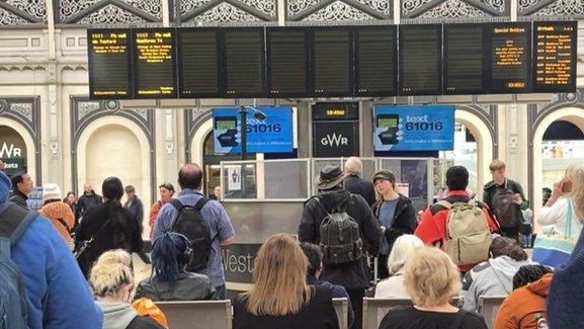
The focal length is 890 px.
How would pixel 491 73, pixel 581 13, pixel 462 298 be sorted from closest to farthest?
pixel 462 298 < pixel 491 73 < pixel 581 13

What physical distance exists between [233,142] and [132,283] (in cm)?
910

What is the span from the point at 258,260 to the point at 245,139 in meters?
8.09

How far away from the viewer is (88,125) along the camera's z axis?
63.8 ft

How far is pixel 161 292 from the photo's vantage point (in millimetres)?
5161

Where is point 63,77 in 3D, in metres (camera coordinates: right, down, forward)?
(-4.88, -1.85, 19.52)

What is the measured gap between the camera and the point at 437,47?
10907 mm

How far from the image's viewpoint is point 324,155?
11.6 metres

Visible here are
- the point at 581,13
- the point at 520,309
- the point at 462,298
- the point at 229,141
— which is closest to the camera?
the point at 520,309

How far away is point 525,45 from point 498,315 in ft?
25.7

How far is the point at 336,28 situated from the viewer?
11.0 meters

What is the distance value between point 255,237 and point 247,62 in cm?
284

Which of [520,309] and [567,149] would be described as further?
[567,149]

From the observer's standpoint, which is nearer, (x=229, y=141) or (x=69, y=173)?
(x=229, y=141)

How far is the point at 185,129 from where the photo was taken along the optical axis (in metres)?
19.3

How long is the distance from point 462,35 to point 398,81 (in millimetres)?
975

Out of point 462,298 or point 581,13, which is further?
point 581,13

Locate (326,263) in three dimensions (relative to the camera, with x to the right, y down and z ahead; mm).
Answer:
(231, 667, 5960)

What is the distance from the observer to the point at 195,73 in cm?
1115

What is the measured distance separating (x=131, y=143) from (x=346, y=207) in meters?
14.0

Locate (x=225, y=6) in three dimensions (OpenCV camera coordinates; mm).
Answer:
(-1412, -3358, 19291)

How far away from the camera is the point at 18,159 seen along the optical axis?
19811 mm

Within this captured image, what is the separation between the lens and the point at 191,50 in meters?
11.2
